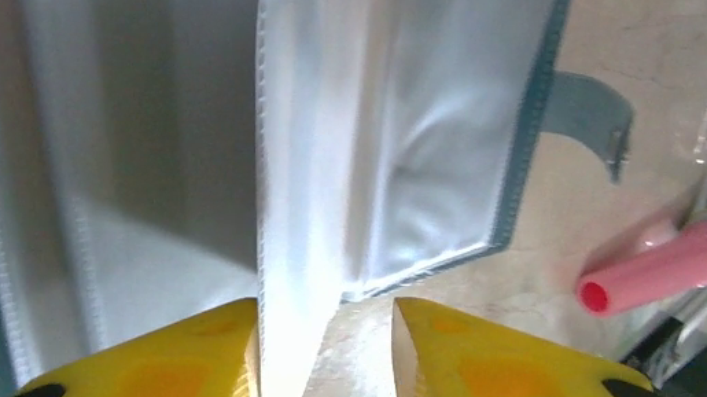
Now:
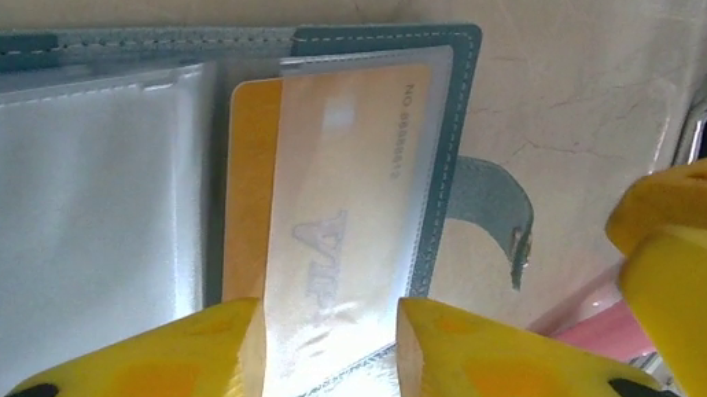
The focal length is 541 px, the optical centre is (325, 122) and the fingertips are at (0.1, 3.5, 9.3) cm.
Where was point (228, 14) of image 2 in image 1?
out of view
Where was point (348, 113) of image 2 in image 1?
[456, 9]
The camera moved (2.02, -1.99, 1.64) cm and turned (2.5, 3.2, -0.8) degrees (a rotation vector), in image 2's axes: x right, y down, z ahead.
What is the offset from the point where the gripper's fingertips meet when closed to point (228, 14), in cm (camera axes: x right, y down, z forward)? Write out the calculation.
Match in image 1: out of view, so can't triangulate
Depth ≈ 10.4 cm
Right of the camera = (x - centre x) * depth / focal length = (228 - 325) * 10.4 / 541 = -1.9 cm
Down from the camera = (y - centre y) * depth / focal length = (14 - 122) * 10.4 / 541 = -2.1 cm
From the fingertips = (right, down, depth) - fingertips = (-1.9, -2.1, 10.4) - (0.1, 3.5, 9.3) = (-2.0, -5.6, 1.1) cm
Would closing now pinch that exact spot? no
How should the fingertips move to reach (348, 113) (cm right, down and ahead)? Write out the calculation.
Match in image 1: (456, 9)
Lens distortion: small
With the camera's turn undone = (456, 9) rotated by (-2.5, -3.2, 0.8) degrees = (425, 36)
Parallax in x = 425 - 348 = 77 px
Pixels from centre = 425 - 325 = 100 px
Depth = (focal length * move right - pixels from centre * move ahead) / parallax = (541 * 2.02 - 100 * 1.64) / 77 = (1092.82 - 164) / 77 = 928.82 / 77 = 12.1 cm
Right of the camera = (x - centre x) * depth / focal length = (348 - 325) * 12.1 / 541 = 0.5 cm
Down from the camera = (y - centre y) * depth / focal length = (113 - 122) * 12.1 / 541 = -0.2 cm
From the fingertips = (right, down, depth) - fingertips = (0.5, -0.2, 12.1) - (0.1, 3.5, 9.3) = (0.4, -3.7, 2.8) cm
Would closing now pinch that exact spot? no
